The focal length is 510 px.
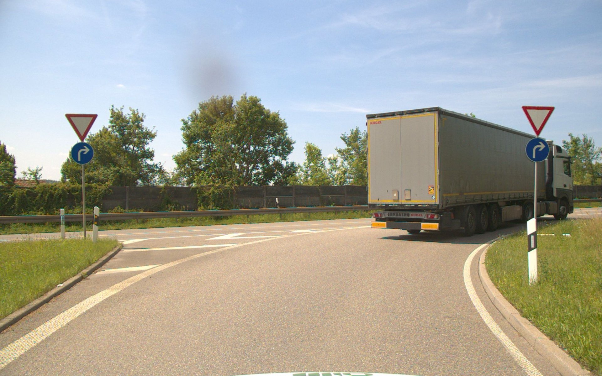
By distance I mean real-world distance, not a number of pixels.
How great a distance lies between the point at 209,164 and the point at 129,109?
7.26 m

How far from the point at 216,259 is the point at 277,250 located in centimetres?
241

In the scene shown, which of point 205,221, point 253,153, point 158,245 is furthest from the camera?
point 253,153

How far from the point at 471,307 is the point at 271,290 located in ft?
9.59

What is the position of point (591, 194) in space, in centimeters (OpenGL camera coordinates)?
(2880, -91, -5104)

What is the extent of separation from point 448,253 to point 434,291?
18.4 feet

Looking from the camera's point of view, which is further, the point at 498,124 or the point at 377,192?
the point at 498,124

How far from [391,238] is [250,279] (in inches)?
344

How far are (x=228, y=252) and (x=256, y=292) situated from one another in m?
5.46

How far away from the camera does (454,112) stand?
16.2 metres

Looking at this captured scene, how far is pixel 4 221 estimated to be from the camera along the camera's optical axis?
22.3 metres

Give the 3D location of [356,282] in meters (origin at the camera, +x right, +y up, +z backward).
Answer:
(0.85, -1.56, -8.50)

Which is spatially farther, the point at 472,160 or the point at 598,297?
the point at 472,160

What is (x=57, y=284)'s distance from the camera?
7.44 m

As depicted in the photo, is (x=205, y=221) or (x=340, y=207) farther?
(x=340, y=207)

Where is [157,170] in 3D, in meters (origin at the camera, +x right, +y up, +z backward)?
(-11.33, 1.07, -38.58)

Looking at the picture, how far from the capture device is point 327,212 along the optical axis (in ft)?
106

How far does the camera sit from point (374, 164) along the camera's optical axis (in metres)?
16.4

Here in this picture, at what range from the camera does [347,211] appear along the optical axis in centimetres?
3391

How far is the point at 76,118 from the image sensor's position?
13971mm

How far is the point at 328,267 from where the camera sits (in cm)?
1020

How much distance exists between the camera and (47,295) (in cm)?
688

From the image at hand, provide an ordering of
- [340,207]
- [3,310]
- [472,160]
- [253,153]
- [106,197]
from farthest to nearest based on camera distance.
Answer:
[253,153] → [340,207] → [106,197] → [472,160] → [3,310]
